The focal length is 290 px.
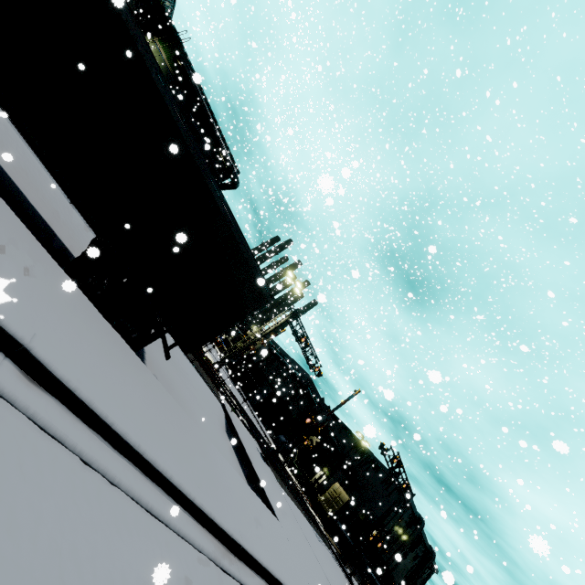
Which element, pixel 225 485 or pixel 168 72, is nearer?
pixel 225 485

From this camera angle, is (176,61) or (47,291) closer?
(47,291)

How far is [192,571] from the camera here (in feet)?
12.5

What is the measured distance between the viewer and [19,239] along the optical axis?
433cm

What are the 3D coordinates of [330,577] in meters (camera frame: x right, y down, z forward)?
(2.03, 15.20, 15.62)

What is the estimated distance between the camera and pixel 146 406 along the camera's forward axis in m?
5.05

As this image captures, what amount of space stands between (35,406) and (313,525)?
28.1 m

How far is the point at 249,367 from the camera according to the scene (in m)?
47.0

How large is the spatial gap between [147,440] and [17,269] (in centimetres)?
282

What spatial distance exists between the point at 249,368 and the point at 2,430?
4590cm

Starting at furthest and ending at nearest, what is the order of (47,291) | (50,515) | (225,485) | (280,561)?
(280,561) > (225,485) > (47,291) > (50,515)

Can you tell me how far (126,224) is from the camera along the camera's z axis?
19.5 feet

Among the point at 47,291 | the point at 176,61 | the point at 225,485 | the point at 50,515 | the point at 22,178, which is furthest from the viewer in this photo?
the point at 176,61

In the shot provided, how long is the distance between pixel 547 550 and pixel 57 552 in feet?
14.1

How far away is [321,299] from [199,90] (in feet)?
120

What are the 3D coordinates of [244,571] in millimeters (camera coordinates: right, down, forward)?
(-852, 4956, 5191)

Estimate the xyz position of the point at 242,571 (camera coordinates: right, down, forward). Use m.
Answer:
(-0.87, 4.89, 5.12)

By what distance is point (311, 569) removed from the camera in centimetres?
1010

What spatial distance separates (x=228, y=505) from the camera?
19.2 ft

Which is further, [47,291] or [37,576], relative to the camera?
[47,291]

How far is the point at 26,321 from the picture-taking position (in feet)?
10.3

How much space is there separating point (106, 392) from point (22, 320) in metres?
1.39

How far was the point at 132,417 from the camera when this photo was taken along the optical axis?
4227 mm
